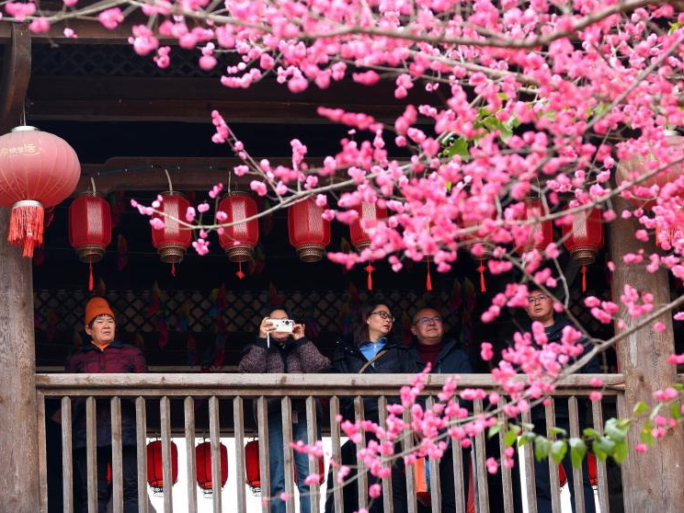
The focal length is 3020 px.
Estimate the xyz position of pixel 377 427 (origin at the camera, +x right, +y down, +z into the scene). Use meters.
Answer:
(0.13, 0.63, 11.18)

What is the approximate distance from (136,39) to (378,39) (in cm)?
117

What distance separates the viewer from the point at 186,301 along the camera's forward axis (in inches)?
768

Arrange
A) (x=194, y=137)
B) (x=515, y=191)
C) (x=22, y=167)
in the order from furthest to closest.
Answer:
1. (x=194, y=137)
2. (x=22, y=167)
3. (x=515, y=191)

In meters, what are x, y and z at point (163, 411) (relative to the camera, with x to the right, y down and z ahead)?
(-0.86, 0.75, 14.57)

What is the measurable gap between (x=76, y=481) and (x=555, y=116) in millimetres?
6066

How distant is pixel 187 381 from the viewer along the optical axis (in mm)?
14705

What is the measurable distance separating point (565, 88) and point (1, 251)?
5.64 metres

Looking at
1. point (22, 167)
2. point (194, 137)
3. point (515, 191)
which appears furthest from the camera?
point (194, 137)

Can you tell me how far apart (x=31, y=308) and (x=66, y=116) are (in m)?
1.41

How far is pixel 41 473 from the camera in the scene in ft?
47.6

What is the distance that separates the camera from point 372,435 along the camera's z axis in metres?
15.4

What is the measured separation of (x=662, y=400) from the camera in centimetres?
1038

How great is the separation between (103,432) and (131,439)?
15 cm

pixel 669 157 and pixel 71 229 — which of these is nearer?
pixel 669 157

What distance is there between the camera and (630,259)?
13061 mm

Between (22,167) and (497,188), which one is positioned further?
(22,167)

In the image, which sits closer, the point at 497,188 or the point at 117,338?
the point at 497,188

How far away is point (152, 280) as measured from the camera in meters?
19.3

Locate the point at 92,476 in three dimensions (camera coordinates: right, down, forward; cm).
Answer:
(-118, 105, 1437)

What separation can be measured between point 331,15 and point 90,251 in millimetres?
6205

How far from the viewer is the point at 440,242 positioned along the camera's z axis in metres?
10.2

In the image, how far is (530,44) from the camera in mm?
9070
